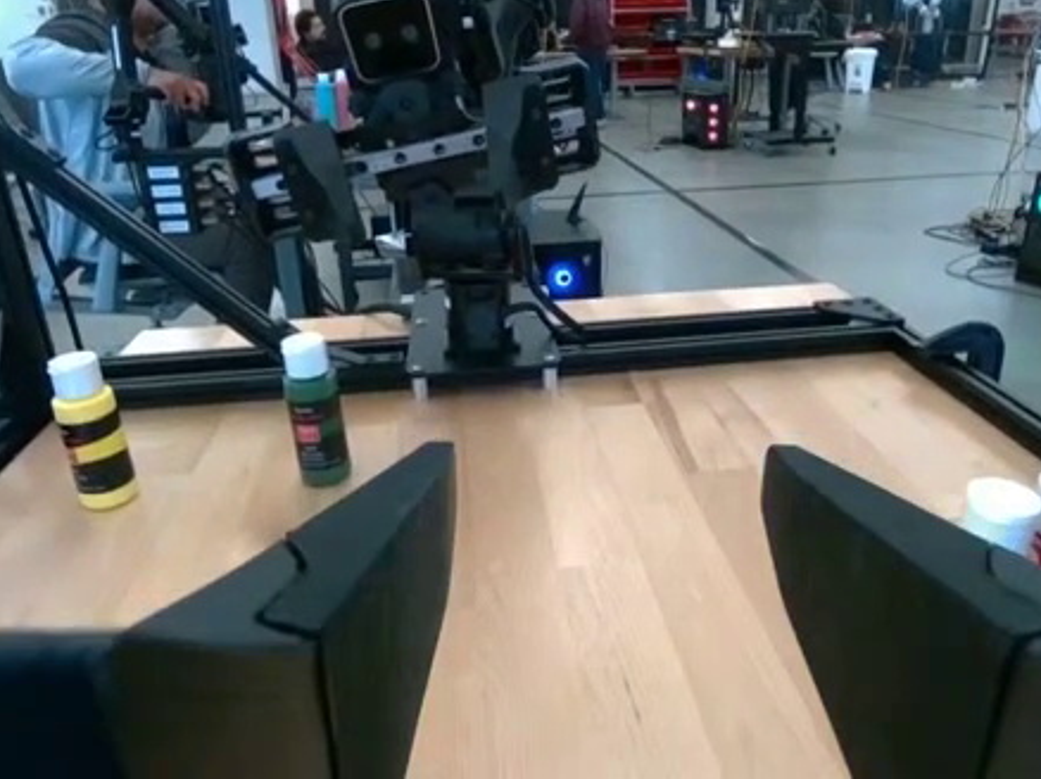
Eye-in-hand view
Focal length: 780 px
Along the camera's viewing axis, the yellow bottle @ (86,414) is 469 millimeters out.
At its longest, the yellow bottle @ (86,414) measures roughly 102 millimeters.
